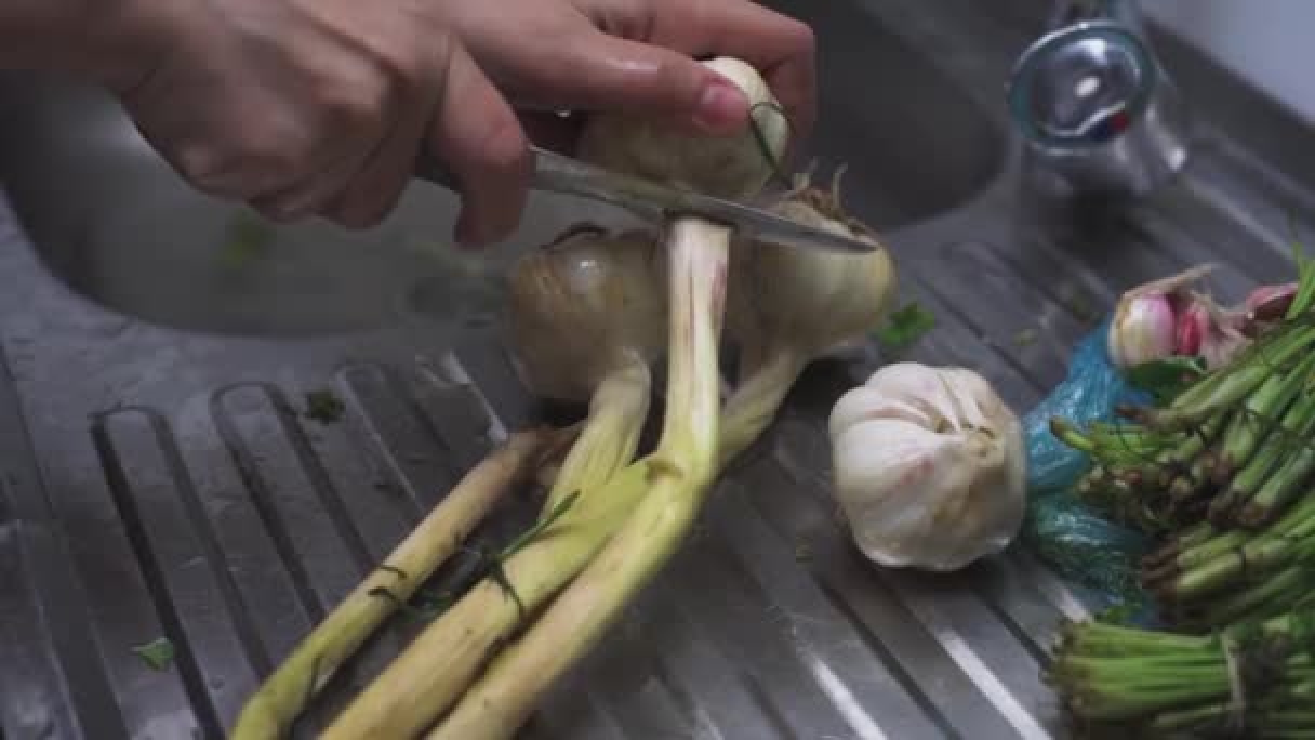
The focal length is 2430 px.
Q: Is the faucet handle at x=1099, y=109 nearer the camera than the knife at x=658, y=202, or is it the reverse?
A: the knife
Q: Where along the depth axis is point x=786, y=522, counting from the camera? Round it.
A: around 71cm
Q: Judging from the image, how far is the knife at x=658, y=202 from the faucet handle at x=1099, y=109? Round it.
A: around 21cm
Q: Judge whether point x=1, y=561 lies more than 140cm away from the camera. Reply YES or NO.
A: NO
